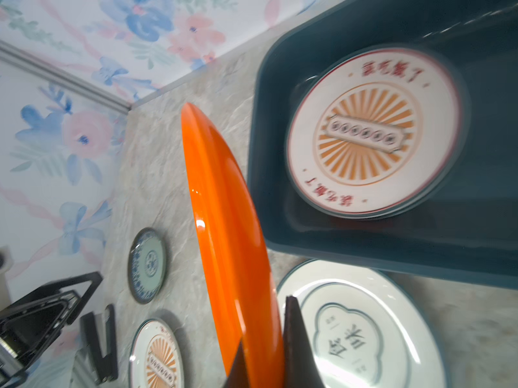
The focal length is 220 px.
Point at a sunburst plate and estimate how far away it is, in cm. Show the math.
Pixel: (372, 130)
Edges: (375, 49), (375, 217)
Apparent size = 217 − 49 = 168 px
Physical size ≈ 17.7 cm
Depth = focal length × physical size / apparent size = 220 × 17.7 / 168 = 23.2 cm
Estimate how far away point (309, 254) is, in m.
0.208
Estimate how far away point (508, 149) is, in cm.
19.0
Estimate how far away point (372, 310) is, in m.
0.229
